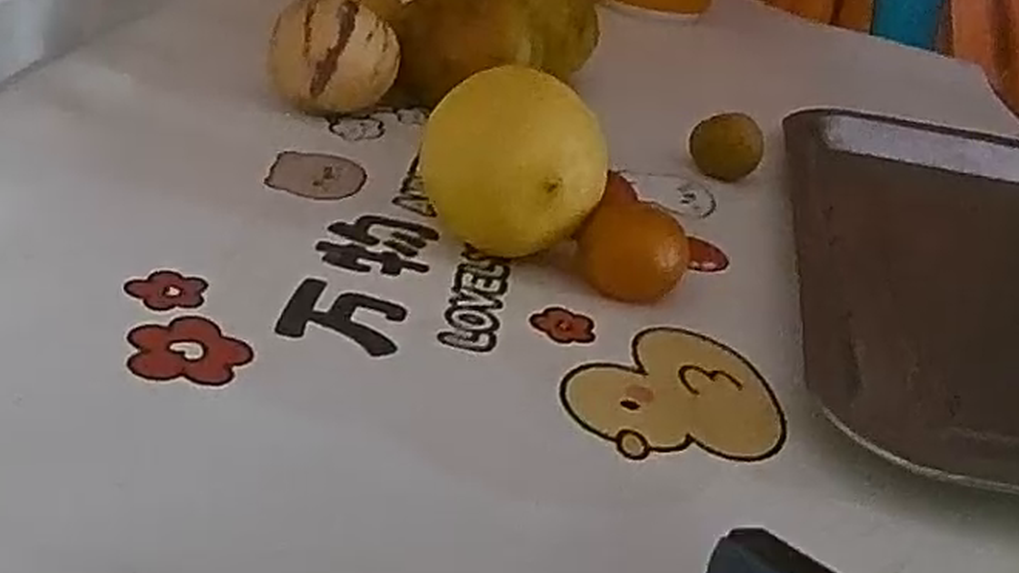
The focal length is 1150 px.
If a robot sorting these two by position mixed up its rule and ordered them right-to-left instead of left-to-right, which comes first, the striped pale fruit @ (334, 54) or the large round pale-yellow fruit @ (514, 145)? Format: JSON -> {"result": "the large round pale-yellow fruit"}
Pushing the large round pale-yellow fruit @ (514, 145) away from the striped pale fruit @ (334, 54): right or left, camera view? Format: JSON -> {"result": "right"}
